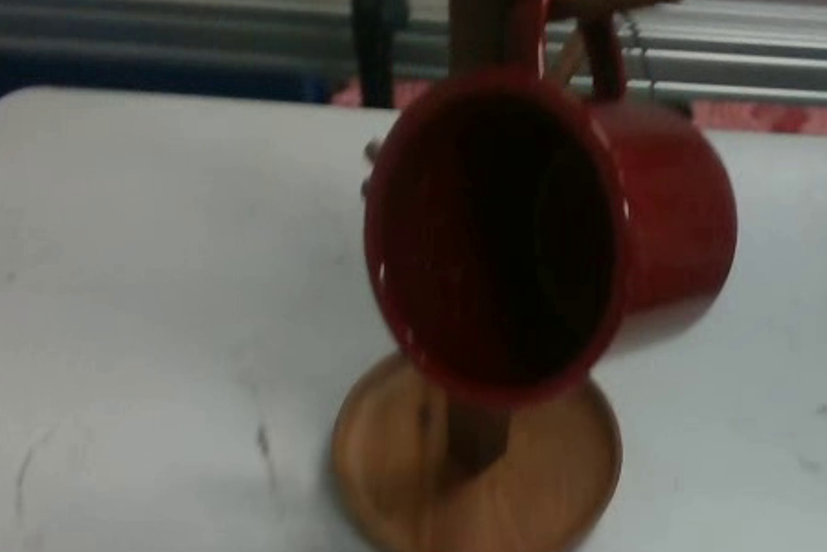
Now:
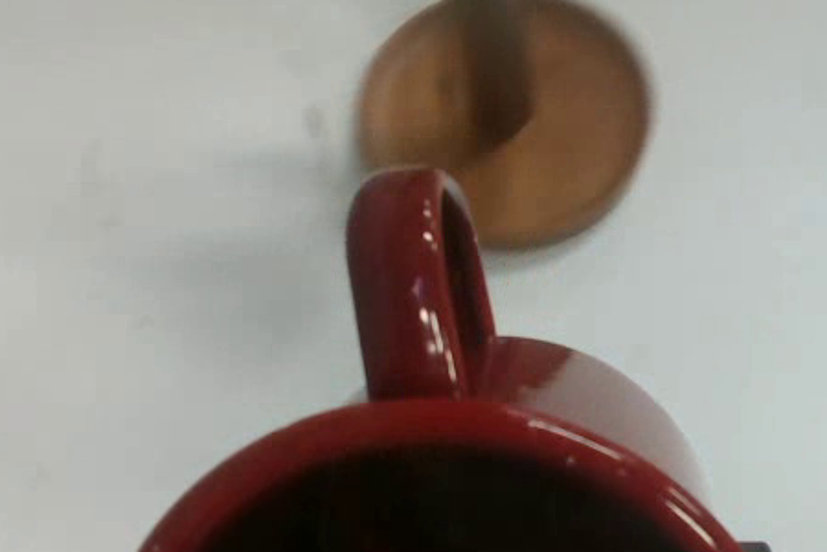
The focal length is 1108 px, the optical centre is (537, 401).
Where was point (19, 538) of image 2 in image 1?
out of view
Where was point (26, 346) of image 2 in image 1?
out of view
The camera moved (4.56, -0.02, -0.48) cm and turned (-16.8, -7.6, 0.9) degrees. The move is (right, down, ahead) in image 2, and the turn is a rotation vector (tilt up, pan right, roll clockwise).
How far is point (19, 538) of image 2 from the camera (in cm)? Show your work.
Same point in image 1: out of view, so can't triangulate
Depth ≈ 50.2 cm
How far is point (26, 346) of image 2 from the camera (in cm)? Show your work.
Same point in image 1: out of view, so can't triangulate
Depth ≈ 53.8 cm
